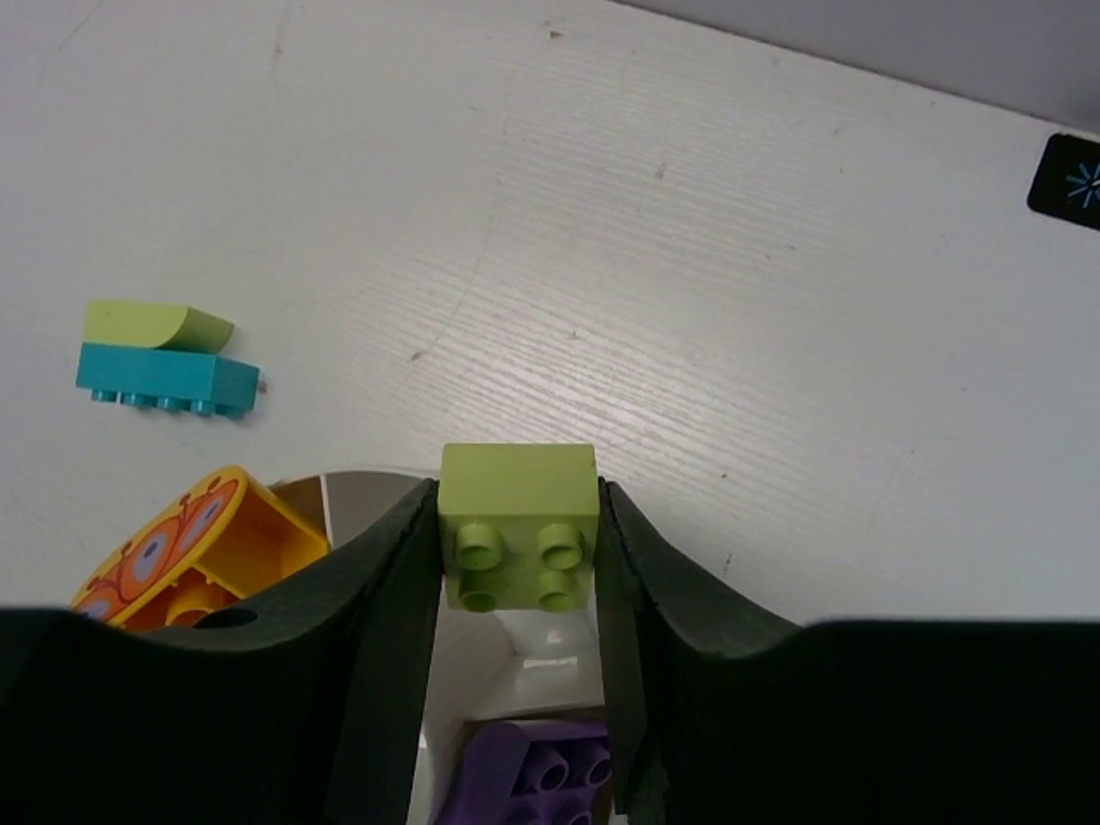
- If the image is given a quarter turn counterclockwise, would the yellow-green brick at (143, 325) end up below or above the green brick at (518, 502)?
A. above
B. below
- B
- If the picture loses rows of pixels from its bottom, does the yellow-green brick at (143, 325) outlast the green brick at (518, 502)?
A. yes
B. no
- A
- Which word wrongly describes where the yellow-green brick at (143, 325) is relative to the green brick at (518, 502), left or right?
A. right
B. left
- A
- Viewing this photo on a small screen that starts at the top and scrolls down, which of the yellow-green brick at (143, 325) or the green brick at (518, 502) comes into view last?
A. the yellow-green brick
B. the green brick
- B
